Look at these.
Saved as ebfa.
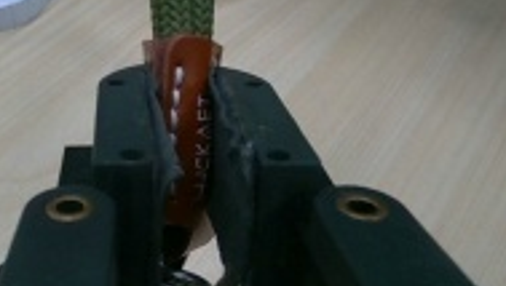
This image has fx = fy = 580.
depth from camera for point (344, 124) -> About 28 cm from the camera.
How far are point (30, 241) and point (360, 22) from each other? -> That's roughly 29 cm.
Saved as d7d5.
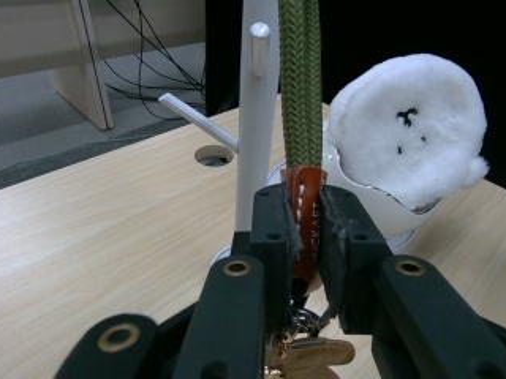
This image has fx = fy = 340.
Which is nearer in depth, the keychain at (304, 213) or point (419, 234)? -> Should be the keychain at (304, 213).
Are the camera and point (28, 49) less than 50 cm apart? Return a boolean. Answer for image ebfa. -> True
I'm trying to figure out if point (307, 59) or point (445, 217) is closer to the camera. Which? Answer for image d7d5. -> Closer: point (307, 59)
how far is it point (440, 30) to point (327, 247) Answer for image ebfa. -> The distance is about 29 cm.
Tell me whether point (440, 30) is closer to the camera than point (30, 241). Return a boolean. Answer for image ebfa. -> False
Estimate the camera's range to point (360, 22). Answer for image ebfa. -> 33 cm.
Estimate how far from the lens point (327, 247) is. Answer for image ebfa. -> I'd say 7 cm.
